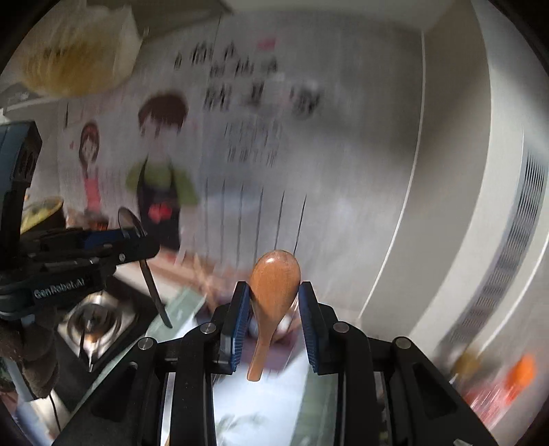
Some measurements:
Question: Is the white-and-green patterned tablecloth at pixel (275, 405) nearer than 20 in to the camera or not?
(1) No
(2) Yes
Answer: 2

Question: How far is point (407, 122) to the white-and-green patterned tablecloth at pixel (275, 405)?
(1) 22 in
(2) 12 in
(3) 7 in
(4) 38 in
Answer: 1

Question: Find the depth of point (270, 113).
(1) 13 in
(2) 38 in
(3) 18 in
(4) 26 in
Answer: 1

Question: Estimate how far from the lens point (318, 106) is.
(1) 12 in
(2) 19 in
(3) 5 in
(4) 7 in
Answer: 1

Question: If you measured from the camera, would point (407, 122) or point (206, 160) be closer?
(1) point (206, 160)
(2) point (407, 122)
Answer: 2

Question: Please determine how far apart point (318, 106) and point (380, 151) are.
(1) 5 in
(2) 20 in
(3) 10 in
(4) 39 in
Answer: 1

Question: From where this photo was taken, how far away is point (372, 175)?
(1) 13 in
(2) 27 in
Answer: 1

